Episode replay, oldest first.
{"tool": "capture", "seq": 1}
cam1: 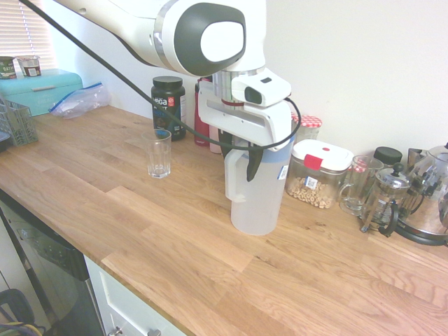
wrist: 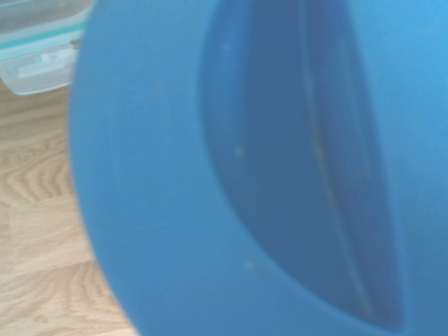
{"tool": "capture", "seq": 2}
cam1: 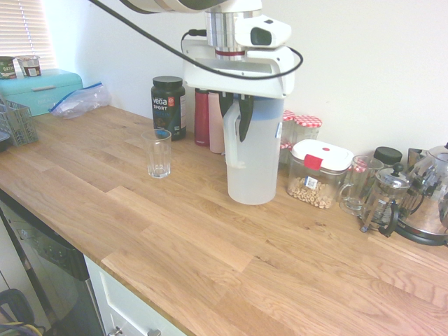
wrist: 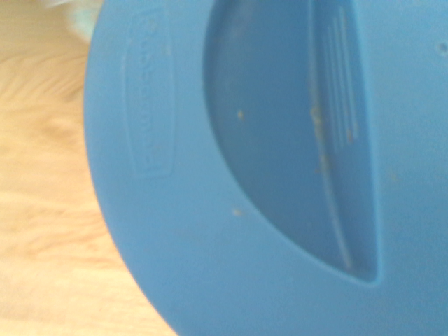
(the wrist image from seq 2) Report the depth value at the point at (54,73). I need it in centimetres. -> It's about 40.2 centimetres away.
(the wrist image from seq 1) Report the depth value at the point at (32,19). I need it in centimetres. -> 28.0 centimetres or so.
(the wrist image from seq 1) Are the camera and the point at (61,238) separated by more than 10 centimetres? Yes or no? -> yes
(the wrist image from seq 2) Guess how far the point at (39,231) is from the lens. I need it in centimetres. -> I'd say 37.9 centimetres.
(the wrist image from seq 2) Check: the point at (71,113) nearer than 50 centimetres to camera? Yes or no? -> yes
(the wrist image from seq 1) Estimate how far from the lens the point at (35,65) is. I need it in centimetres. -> The point at (35,65) sits about 28.0 centimetres away.
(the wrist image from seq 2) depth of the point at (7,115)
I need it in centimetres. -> 39.4 centimetres.
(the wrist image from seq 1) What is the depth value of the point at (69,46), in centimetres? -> It's about 28.3 centimetres away.
